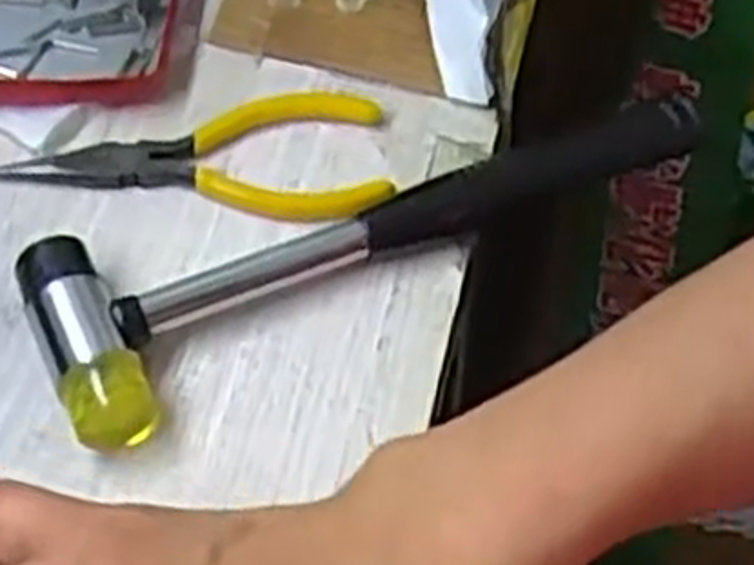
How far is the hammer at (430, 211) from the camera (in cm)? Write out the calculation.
Edge pixels: (20, 297), (695, 143)
True span parallel to the image plane: about 21.6 cm
Span in pixels = sqrt((695 - 20)^2 + (297 - 143)^2) = 692 px
Focal length: about 1270 px
Distance from the camera = focal length * true span / span in pixels = 1270 * 21.6 / 692 = 39.6 cm
